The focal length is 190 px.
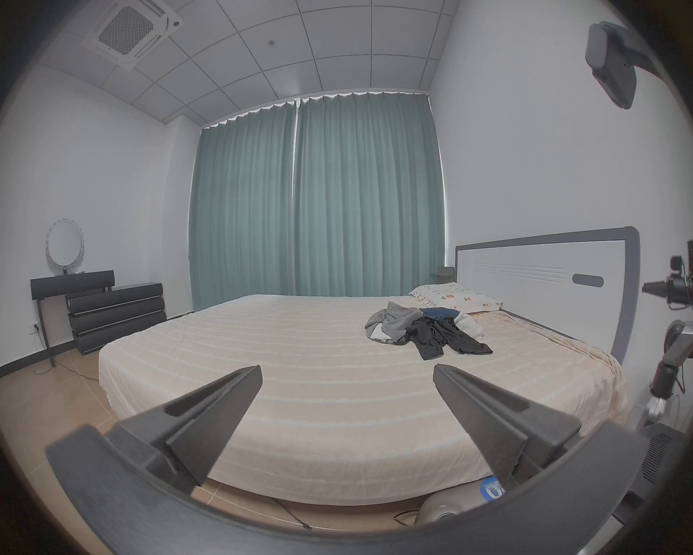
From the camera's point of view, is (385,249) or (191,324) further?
(385,249)

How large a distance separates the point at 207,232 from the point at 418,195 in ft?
8.800

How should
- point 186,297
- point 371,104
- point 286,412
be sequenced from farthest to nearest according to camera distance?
1. point 186,297
2. point 371,104
3. point 286,412

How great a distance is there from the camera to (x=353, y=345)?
0.705 m

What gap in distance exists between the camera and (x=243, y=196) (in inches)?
80.68

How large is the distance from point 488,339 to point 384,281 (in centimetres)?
137.5

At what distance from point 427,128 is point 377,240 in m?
1.536

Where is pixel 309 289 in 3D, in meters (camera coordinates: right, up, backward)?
(-0.408, -0.142, -2.072)

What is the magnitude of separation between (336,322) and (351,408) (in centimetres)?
62.4

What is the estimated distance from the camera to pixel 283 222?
6.637 ft

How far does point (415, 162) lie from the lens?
1832 mm

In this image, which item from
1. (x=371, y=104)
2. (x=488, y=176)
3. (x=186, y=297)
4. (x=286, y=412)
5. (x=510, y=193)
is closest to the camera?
(x=286, y=412)

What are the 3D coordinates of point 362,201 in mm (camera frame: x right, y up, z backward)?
(182, 809, -1924)

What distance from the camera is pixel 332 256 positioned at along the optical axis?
2013 mm

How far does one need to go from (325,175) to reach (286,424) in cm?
216.4

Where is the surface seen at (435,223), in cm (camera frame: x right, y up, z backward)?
(98.1, 58.1, -189.4)

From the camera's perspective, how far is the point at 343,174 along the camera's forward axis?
1.911 m

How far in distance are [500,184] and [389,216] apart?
1140 millimetres

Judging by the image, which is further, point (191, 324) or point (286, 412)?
point (191, 324)

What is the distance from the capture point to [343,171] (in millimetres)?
1907

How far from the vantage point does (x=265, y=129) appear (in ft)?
6.355

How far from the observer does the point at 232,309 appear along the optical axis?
1197 mm
